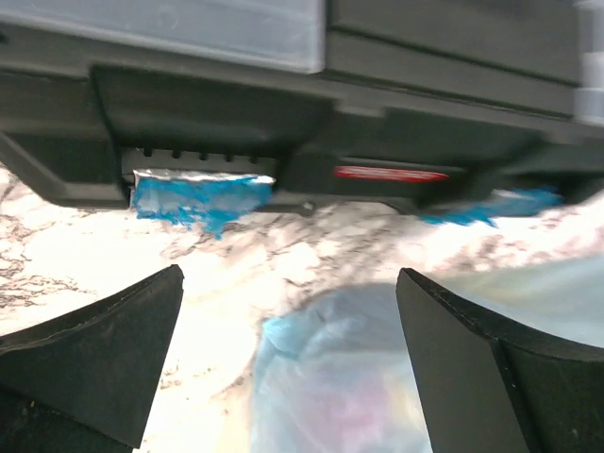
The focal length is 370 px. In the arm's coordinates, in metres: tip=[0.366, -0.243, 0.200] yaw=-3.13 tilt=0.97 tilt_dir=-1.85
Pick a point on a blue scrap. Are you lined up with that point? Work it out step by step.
Blue scrap: at (198, 193)
Going straight down, the gripper lands at: (215, 261)
Gap right in the image ≈ -0.030 m
Gap up in the image ≈ 0.039 m
Image right, in the arm's axes = (cos(yaw), sin(yaw)) = (cos(-3.13), sin(-3.13)) = (-1.000, -0.012)
Image up, in the arm's axes = (-sin(yaw), cos(yaw)) = (0.012, -1.000)
Move = gap right * image right + gap up * image up = -0.030 * (-1.000, -0.012) + 0.039 * (0.012, -1.000) = (0.030, -0.039) m
New position = tip + move = (0.366, -0.243) + (0.030, -0.039) = (0.396, -0.282) m
Distance to move = sqrt(0.030^2 + (-0.039)^2) = 0.049 m
Lined up (within 0.02 m)? 0.049 >= 0.02, so no
